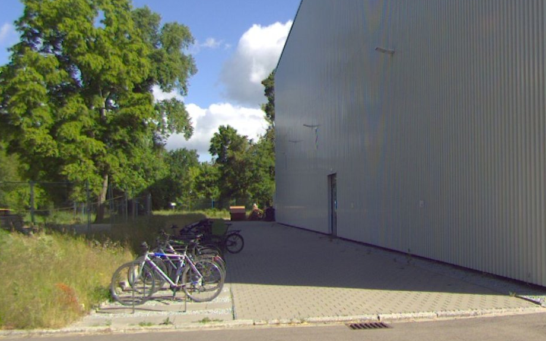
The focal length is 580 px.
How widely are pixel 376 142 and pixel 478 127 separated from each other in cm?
791

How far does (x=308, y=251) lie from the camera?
17767 millimetres

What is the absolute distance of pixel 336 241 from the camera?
21.8 meters

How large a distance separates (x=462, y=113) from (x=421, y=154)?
278 centimetres

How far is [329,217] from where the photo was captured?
28.9 meters

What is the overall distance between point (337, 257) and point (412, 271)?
13.4ft

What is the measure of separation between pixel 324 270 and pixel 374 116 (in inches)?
325

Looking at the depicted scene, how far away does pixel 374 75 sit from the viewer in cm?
1947

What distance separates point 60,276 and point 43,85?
140 ft

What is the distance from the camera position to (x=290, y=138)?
4295 cm

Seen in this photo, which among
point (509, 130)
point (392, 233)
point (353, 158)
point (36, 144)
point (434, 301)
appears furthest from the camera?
point (36, 144)

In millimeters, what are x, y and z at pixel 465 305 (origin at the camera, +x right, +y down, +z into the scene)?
(2710, 1820, 7923)

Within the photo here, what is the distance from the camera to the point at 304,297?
9023 mm

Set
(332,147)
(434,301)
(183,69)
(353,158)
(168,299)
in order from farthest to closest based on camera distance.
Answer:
(183,69)
(332,147)
(353,158)
(168,299)
(434,301)

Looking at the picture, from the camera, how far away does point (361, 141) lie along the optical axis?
21389mm

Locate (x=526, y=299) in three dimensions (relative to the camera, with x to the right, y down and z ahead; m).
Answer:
(3.75, 1.83, 8.22)

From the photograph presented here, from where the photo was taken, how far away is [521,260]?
382 inches

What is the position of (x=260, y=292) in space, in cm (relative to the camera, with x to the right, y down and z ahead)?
(-19, 196, 979)

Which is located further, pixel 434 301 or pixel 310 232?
pixel 310 232

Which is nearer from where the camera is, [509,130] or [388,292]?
[388,292]

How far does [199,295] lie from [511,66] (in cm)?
664

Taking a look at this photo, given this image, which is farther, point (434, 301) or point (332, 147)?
point (332, 147)

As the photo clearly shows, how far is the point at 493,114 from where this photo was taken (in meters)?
10.9
